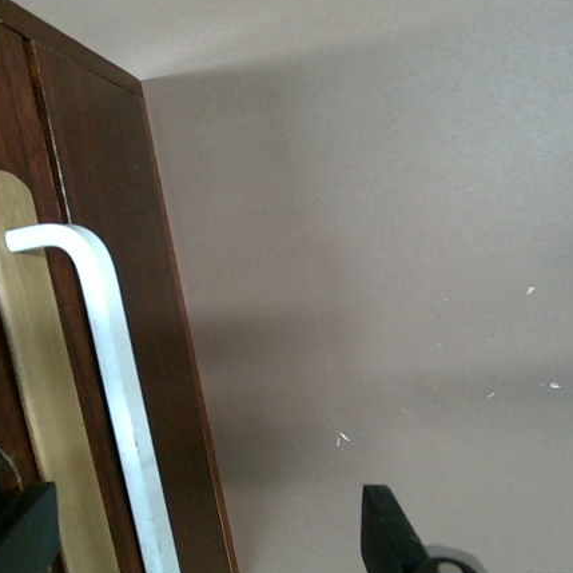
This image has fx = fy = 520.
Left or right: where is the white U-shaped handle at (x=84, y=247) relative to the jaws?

left

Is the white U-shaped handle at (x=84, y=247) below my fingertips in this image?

no

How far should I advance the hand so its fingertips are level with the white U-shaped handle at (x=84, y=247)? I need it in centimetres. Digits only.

1.2

